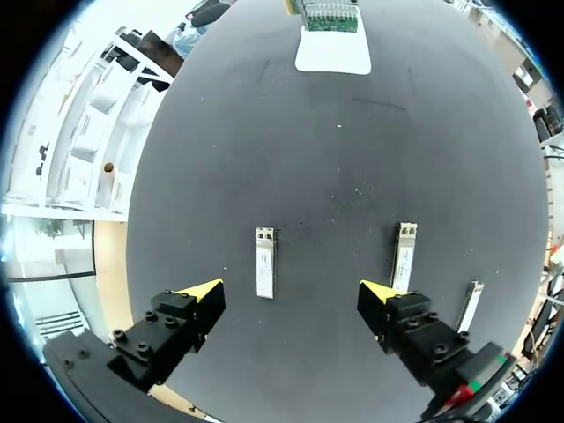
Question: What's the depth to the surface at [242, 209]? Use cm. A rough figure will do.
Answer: Looks like 16 centimetres.

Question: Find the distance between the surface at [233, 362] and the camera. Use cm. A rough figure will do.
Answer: 15 centimetres from the camera.

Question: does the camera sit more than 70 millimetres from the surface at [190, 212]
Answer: Yes.

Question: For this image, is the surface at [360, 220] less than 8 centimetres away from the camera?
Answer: No.

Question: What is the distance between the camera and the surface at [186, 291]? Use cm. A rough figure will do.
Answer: Somewhere near 8 centimetres.

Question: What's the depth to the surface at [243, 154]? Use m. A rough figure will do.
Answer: Somewhere near 0.16 metres.

